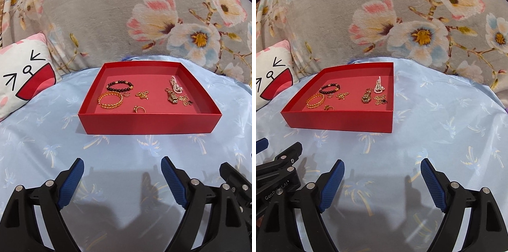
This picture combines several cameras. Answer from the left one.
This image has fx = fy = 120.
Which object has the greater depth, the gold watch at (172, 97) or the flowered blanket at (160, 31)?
flowered blanket
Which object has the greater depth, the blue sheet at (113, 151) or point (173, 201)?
blue sheet at (113, 151)
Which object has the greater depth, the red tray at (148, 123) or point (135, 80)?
point (135, 80)
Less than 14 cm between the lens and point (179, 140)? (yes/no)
No
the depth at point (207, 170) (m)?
0.137
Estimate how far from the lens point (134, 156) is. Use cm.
16.8
